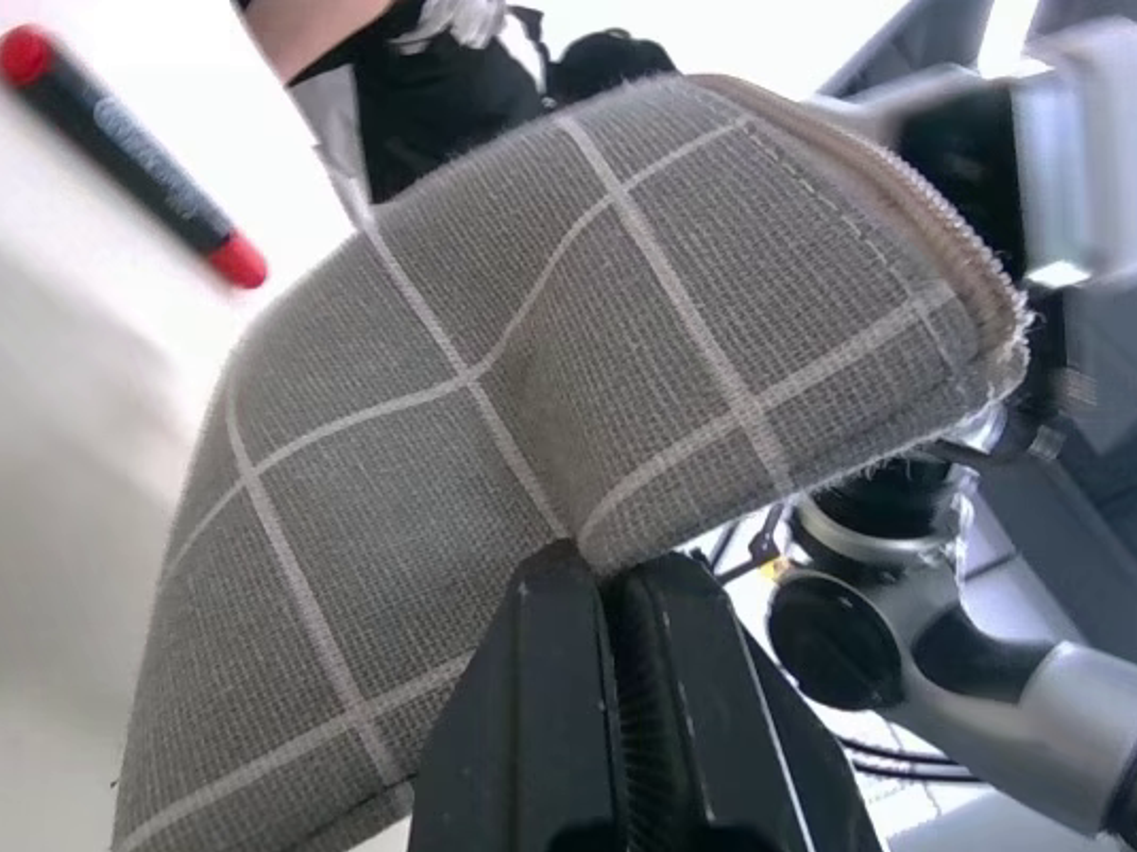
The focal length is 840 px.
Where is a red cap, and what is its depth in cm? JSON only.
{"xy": [241, 264], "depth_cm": 34.0}
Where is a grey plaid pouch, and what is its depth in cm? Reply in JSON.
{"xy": [674, 307], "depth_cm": 9.8}
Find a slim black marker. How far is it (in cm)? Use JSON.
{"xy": [37, 69], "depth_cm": 25.7}
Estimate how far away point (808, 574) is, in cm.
36.3
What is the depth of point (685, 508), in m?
0.086
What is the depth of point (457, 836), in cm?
5.9
